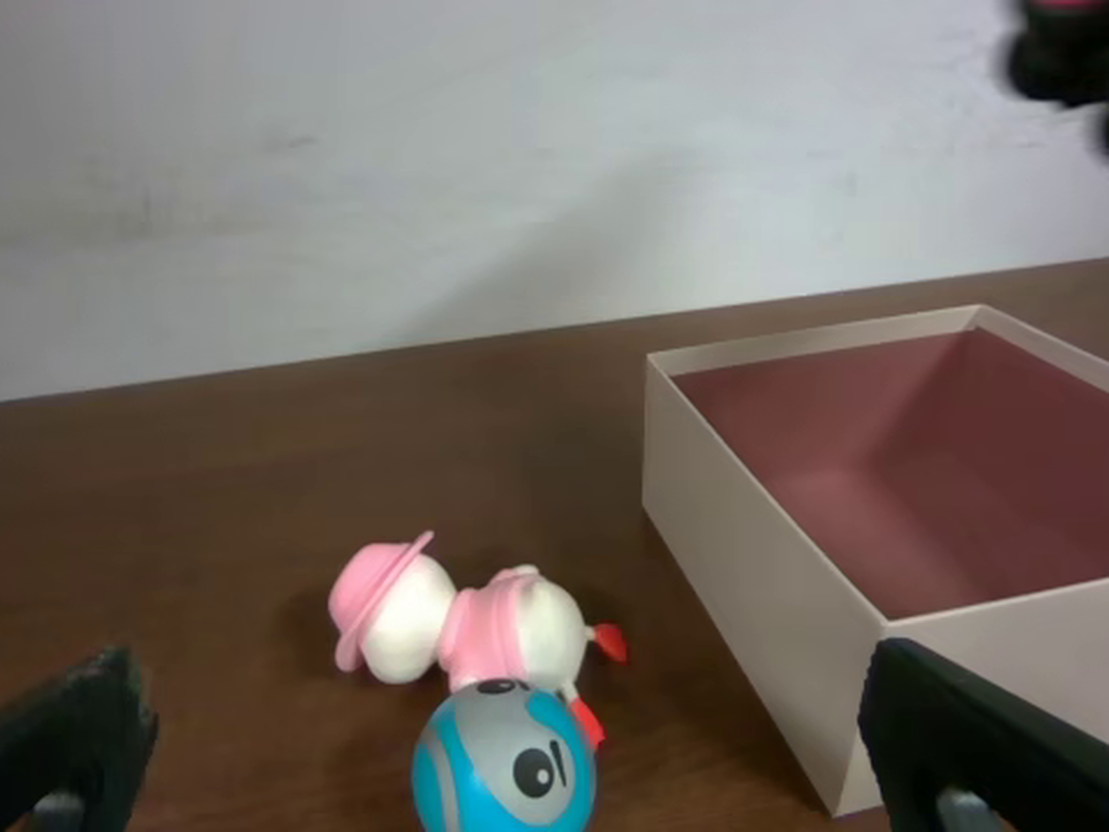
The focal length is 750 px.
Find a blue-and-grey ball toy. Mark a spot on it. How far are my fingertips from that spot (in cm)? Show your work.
Where the fingertips would meet: at (506, 683), depth ≈ 9.5 cm
Blue-and-grey ball toy: at (502, 754), depth ≈ 21.9 cm
Ahead = object depth - fingertip depth = 21.9 - 9.5 = 12.4 cm
Right of the fingertips ≈ -0.3 cm
Down from the fingertips ≈ 6.5 cm
Straight-line distance = sqrt(ahead^2 + right^2 + down^2) = sqrt(12.4^2 + (-0.3)^2 + 6.5^2) = 14.0 cm
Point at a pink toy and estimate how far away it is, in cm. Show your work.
Position in the image: (502, 632)
Opposite edges: (333, 585), (581, 659)
Apparent size = sqrt((581 - 333)^2 + (659 - 585)^2) = 259 px
Actual size ≈ 10.4 cm
Distance from the camera = focal length * actual size / apparent size = 750 * 10.4 / 259 = 30.1 cm
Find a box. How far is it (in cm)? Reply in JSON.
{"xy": [929, 481], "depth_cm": 41.2}
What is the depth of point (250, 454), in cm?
49.6
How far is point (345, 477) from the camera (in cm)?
46.2
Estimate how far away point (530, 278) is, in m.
0.625
